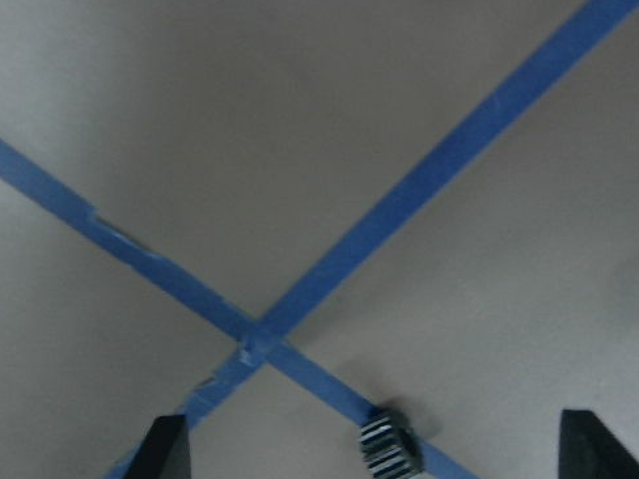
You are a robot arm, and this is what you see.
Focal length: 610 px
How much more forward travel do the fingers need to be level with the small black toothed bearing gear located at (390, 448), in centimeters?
2.6 centimeters

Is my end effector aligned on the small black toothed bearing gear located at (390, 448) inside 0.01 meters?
no

